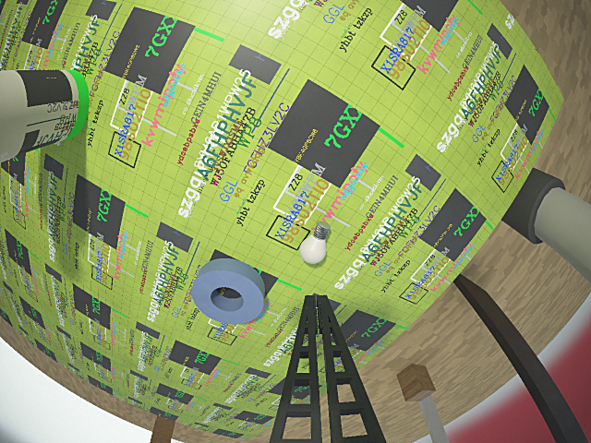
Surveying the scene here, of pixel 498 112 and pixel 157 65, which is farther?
pixel 498 112

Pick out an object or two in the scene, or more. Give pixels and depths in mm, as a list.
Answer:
- bulb [315, 244]: 204 mm

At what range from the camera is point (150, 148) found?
181 millimetres

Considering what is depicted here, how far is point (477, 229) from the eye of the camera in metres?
0.228

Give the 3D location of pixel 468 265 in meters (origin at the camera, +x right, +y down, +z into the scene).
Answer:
(1.015, 0.257, 1.241)

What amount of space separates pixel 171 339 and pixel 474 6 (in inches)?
19.64

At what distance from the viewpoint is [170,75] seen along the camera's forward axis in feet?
0.516

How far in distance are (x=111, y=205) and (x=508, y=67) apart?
409 mm

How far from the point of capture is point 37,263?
0.748 feet

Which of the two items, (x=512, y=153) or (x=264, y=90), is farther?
(x=512, y=153)

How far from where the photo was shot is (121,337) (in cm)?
28.5

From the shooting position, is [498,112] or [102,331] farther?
[102,331]

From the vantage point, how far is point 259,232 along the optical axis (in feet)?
0.716

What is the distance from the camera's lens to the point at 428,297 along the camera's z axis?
10.45 inches

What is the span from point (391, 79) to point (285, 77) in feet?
0.268

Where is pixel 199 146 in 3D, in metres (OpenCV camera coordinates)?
(-0.075, -0.059, 0.184)

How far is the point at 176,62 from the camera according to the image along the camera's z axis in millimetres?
153

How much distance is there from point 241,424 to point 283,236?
1.572 ft
